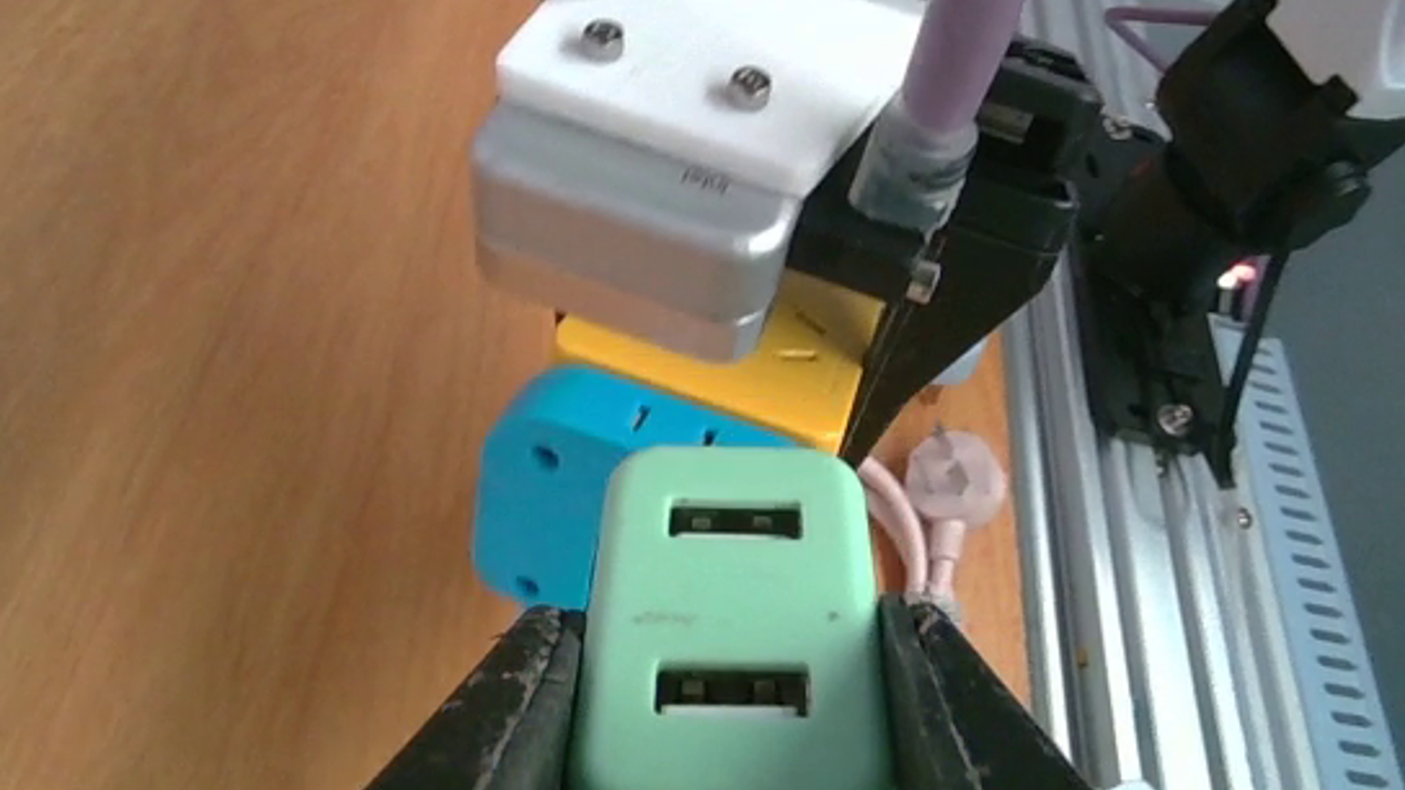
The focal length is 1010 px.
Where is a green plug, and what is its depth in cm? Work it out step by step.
Pixel: (734, 703)
Endpoints: (579, 689), (881, 689)
Size in pixels = 881 - 579 = 302 px
Actual size ≈ 2.4 cm
Depth = focal length · actual size / size in pixels = 1010 · 2.4 / 302 = 8.0 cm
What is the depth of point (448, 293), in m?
0.377
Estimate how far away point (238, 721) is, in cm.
28.3
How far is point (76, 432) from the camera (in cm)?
31.0
